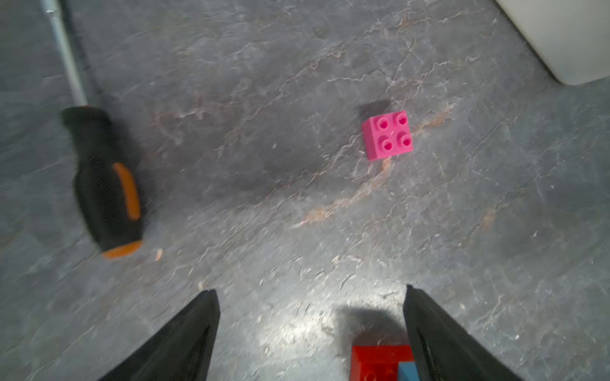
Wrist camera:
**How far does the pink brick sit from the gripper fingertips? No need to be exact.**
11 cm

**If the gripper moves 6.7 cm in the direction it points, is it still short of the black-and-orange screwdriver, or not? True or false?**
false

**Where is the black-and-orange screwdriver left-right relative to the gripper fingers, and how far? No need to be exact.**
left: 11 cm

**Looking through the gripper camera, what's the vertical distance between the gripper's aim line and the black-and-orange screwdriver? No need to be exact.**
up: 4 cm

